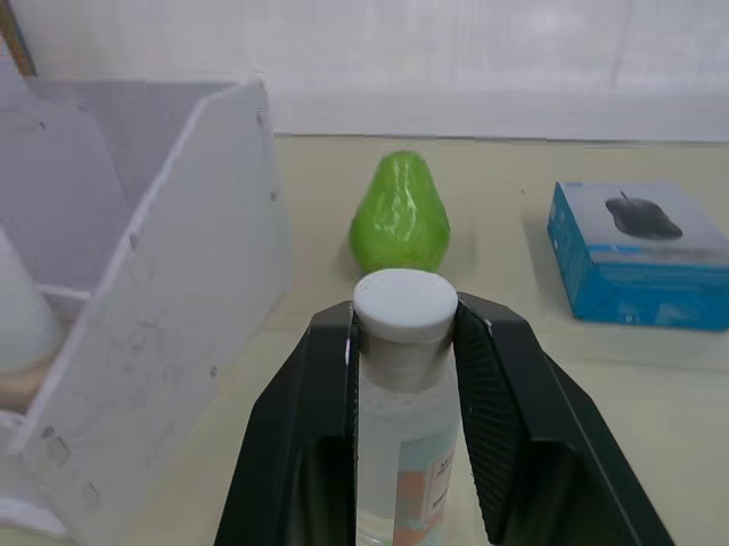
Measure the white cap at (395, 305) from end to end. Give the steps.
Real size ~ 2.1 cm
Edges: (354, 305), (457, 305)
Size in pixels = 457 - 354 = 103 px
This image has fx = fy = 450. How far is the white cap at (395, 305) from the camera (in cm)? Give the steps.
Distance from the camera = focal length * real size / size in pixels = 450 * 2.1 / 103 = 9.2 cm
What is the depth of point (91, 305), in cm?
15.5
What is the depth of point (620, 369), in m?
0.237
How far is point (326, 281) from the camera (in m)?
0.316
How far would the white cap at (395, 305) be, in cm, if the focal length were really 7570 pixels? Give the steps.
Distance from the camera = focal length * real size / size in pixels = 7570 * 2.1 / 103 = 154.3 cm
